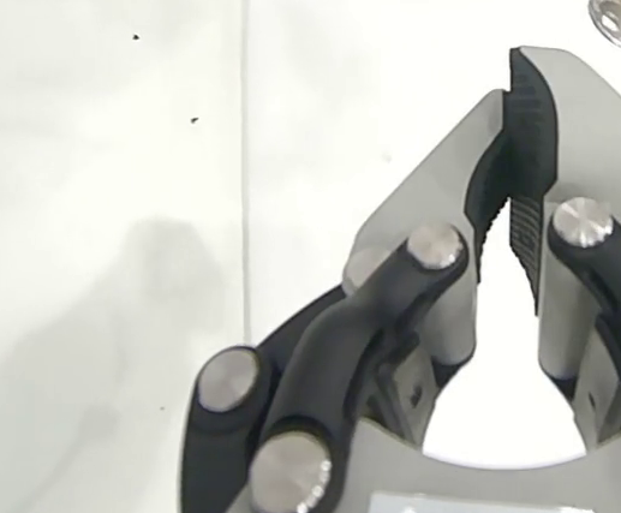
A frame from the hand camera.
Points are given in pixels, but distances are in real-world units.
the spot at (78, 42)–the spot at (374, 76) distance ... 14.8 centimetres.
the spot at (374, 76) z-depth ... 32.3 centimetres.
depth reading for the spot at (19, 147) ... 26.9 centimetres.
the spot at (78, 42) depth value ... 27.2 centimetres.
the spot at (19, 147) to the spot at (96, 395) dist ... 10.7 centimetres.
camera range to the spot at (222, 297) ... 29.9 centimetres.
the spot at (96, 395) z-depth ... 28.4 centimetres.
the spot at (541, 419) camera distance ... 36.6 centimetres.
